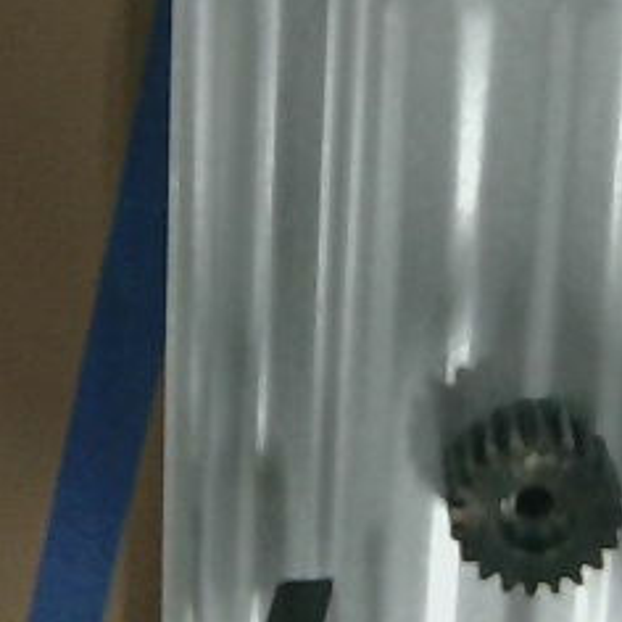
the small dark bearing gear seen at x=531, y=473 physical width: 2.1 cm
